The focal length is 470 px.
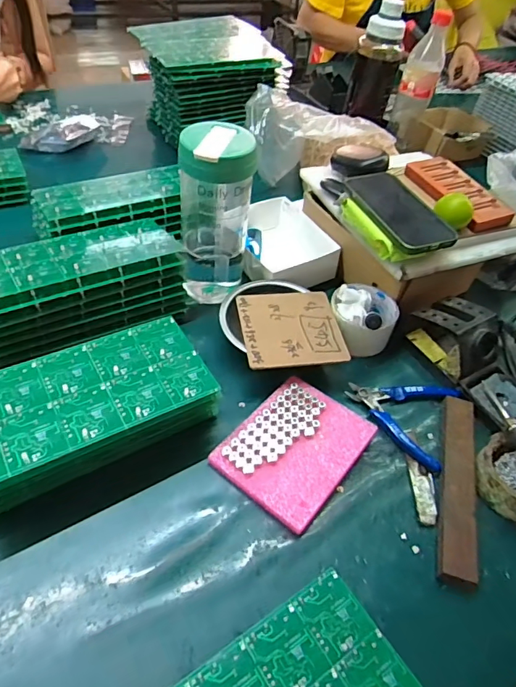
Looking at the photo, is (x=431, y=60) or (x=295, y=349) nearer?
(x=295, y=349)

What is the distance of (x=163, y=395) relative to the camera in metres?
0.417

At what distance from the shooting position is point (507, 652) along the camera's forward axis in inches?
14.82

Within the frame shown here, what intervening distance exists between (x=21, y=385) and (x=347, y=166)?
0.520 m

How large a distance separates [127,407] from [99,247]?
22.1 centimetres

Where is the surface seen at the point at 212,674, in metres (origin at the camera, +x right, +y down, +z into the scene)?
(-0.032, 0.236, 0.332)

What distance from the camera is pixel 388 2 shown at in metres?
0.893

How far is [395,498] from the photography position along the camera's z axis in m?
0.450

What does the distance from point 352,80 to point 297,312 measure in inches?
26.82

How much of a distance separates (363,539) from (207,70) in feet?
2.548

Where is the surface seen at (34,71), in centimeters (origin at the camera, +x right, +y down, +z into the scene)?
(-50.5, -61.6, 105.9)

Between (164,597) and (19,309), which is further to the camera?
(19,309)

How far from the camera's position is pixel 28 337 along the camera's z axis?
50.0 cm

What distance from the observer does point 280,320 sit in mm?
548

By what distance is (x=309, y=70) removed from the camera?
1.198 metres

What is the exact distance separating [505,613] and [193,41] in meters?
0.972

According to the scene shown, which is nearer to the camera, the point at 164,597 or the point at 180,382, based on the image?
the point at 164,597

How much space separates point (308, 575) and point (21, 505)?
0.833 ft

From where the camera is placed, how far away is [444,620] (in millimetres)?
385

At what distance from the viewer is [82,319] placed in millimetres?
519

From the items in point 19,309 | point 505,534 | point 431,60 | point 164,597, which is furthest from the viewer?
point 431,60

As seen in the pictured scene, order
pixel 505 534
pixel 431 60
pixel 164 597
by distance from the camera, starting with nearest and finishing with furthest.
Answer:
pixel 164 597
pixel 505 534
pixel 431 60

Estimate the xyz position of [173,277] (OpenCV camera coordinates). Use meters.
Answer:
(-0.102, -0.081, 0.568)
